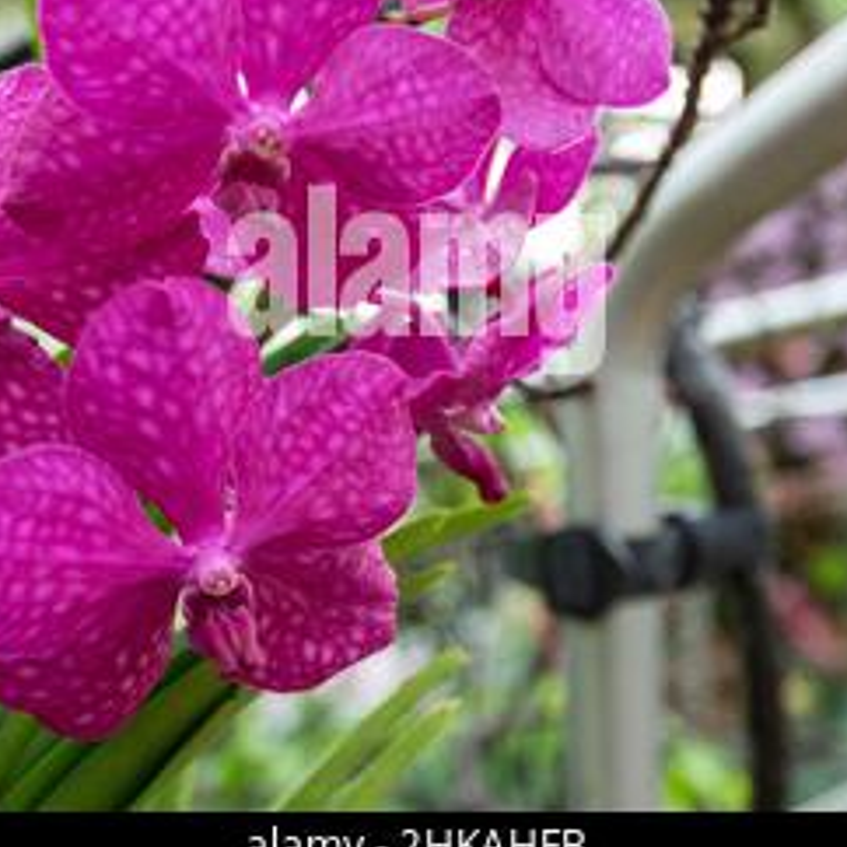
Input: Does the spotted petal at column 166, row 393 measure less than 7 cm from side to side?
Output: yes
